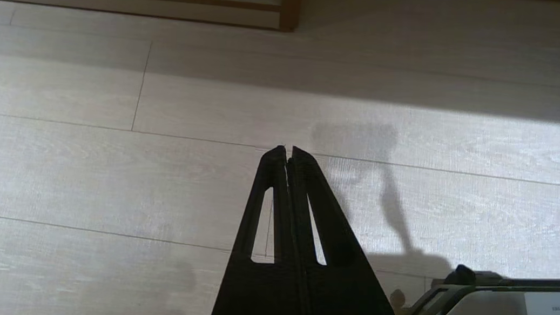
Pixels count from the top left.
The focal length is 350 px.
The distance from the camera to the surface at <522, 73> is 0.729 meters.
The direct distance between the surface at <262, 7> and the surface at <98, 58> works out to 0.348 meters.
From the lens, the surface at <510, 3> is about 0.765 meters away.
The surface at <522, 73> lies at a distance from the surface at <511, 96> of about 0.056 meters.
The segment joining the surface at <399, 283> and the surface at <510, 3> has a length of 0.613 meters.
